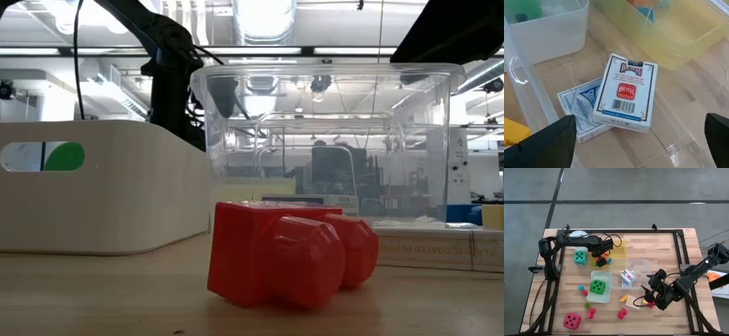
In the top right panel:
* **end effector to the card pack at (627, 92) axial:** 15cm
